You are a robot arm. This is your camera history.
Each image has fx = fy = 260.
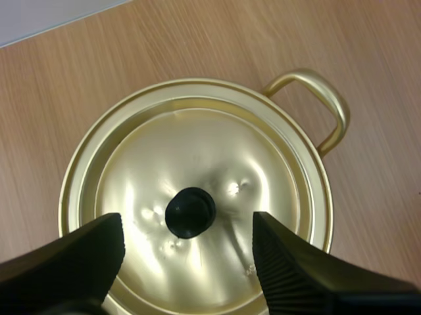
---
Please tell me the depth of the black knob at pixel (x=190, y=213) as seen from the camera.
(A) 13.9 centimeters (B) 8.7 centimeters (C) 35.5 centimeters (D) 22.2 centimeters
A
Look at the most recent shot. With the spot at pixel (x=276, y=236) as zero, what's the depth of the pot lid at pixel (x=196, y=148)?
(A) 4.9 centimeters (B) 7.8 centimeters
B
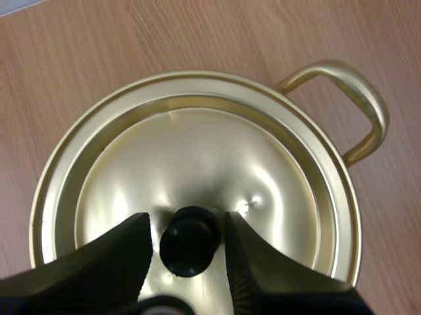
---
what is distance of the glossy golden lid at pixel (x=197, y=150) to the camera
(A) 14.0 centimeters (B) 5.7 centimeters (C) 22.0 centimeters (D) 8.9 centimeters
A
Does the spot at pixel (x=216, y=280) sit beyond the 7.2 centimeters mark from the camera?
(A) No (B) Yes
B
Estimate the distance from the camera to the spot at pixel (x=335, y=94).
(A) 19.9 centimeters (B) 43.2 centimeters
A
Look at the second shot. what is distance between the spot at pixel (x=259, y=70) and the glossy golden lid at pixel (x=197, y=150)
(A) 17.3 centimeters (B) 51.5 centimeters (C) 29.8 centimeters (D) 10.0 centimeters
D
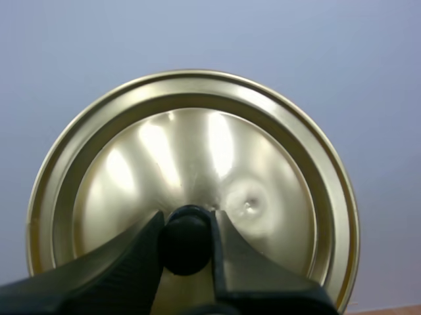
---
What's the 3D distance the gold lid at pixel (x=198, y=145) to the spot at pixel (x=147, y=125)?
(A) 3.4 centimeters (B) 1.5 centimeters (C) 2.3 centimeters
A
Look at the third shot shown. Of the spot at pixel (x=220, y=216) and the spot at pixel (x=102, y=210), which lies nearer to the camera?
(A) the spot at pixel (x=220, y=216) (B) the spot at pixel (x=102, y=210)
A
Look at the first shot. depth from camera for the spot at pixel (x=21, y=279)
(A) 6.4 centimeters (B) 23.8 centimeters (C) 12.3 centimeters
A
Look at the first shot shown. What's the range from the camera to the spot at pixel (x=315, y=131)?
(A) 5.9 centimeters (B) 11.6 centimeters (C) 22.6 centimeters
C
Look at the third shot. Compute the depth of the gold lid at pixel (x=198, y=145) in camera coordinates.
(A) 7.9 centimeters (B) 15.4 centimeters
B
